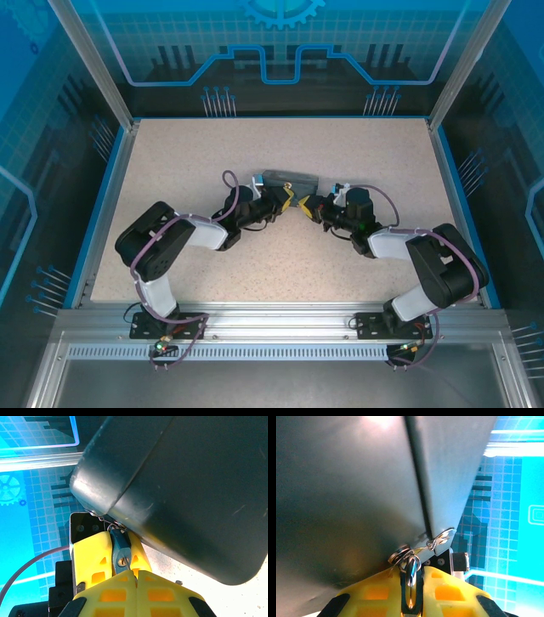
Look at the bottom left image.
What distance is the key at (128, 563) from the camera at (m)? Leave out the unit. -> 0.113
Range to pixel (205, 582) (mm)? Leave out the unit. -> 227
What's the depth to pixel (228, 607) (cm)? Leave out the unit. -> 19.0
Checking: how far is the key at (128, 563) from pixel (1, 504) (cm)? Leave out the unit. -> 81.4
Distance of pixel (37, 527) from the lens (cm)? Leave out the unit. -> 70.8
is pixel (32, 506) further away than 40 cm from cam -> Yes.
